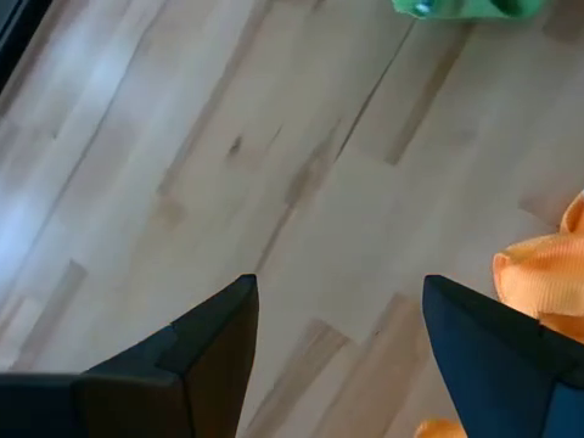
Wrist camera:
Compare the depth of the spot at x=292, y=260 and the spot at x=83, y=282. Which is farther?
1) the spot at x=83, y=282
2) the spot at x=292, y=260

1

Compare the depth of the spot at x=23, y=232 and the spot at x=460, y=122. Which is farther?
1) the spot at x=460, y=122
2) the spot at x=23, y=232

2

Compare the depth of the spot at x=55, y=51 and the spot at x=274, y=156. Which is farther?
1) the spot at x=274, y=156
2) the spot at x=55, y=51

2

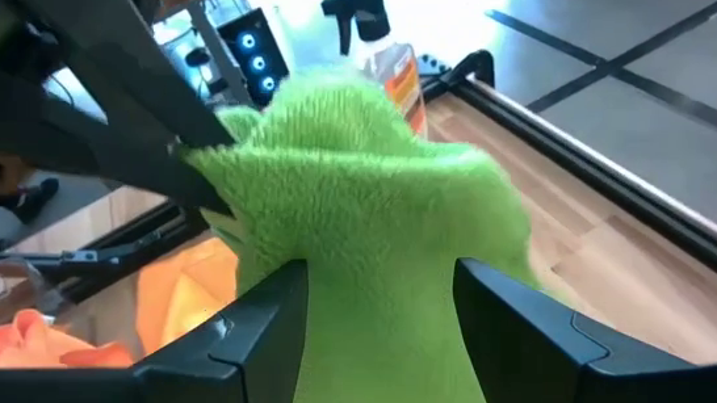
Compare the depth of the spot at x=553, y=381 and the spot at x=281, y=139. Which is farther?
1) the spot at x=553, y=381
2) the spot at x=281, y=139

2

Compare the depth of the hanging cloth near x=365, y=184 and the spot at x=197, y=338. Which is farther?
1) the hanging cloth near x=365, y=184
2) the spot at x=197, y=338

1

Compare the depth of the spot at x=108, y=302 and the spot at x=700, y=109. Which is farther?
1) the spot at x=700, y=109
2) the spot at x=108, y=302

1

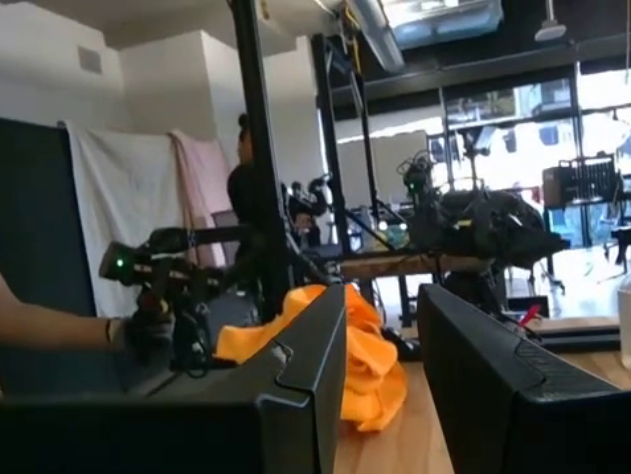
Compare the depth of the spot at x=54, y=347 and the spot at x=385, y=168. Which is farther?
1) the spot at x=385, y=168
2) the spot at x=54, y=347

1

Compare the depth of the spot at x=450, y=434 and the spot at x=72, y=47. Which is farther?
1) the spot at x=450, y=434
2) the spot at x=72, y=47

2

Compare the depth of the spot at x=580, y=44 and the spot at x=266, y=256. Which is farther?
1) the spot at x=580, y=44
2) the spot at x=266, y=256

1

